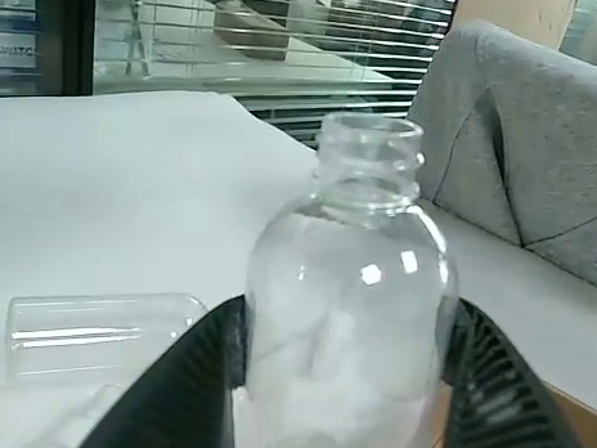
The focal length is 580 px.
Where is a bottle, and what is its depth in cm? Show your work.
Location: (351, 344)
Edges: (248, 323), (449, 333)
Apparent size = √((449 − 248)² + (333 − 323)²) = 201 px
Real size ≈ 4.2 cm
Distance = focal length × real size / apparent size = 580 × 4.2 / 201 = 12.1 cm
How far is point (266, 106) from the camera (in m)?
0.958
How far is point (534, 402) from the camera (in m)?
0.095
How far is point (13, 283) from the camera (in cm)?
33.4
